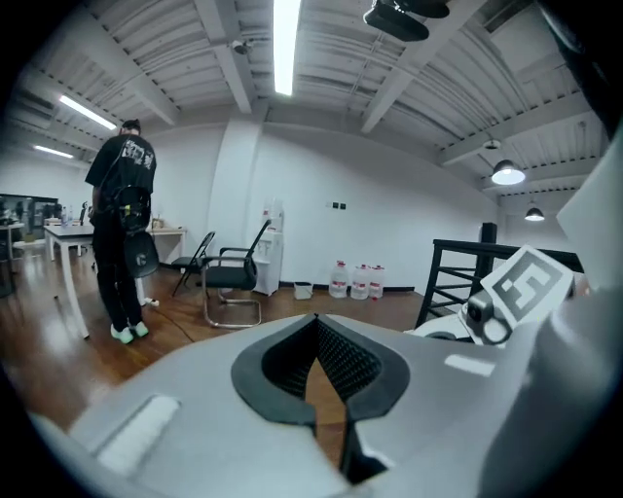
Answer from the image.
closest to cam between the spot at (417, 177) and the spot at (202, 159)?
That's the spot at (202, 159).

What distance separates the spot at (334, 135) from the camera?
About 1.90 m from the camera.

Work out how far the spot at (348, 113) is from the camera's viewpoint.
I'd estimate 1.77 m.

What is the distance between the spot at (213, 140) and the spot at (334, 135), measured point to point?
I'd say 1.85 m.

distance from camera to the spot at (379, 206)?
2.12 m, roughly.

